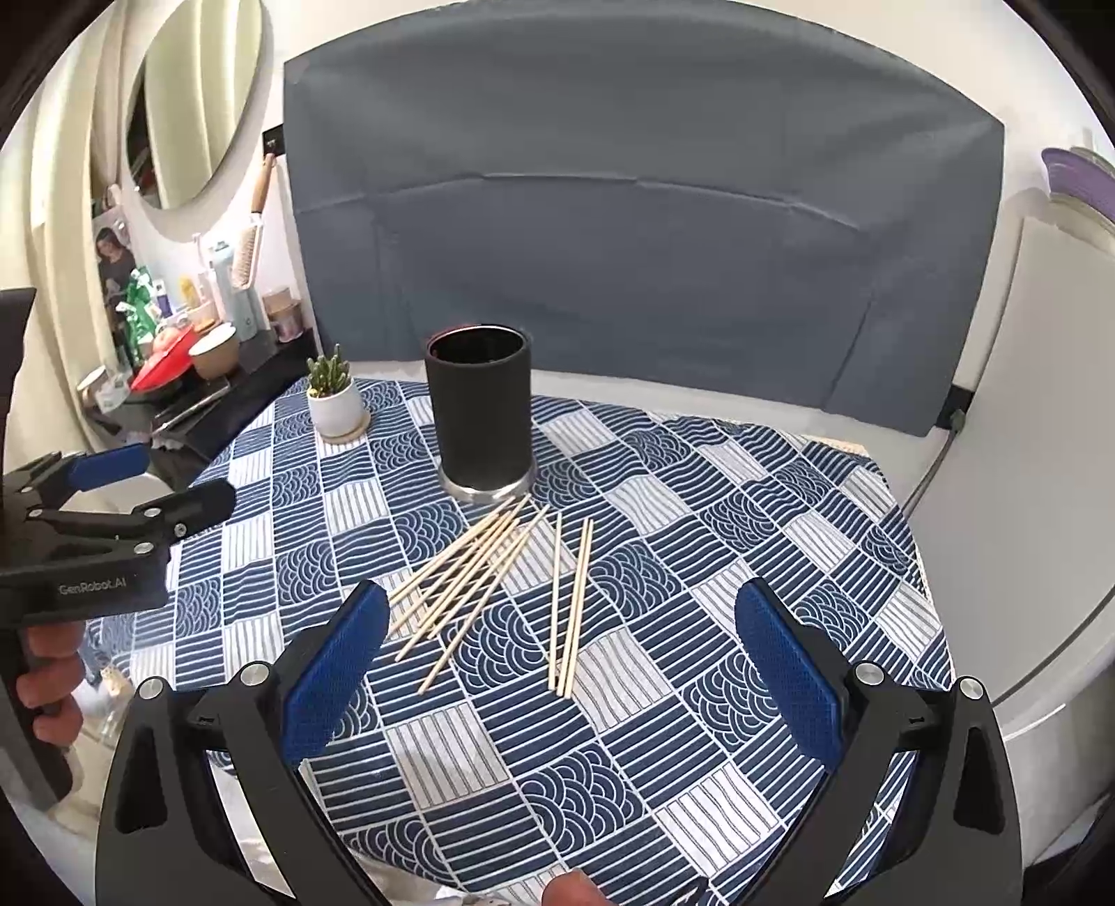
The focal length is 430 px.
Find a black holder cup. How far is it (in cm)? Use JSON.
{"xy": [478, 369], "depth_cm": 37.8}
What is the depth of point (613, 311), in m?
0.601
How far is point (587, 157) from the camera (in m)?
0.460
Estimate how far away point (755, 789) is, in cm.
23.1
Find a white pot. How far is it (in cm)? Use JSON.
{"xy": [339, 413], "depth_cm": 52.5}
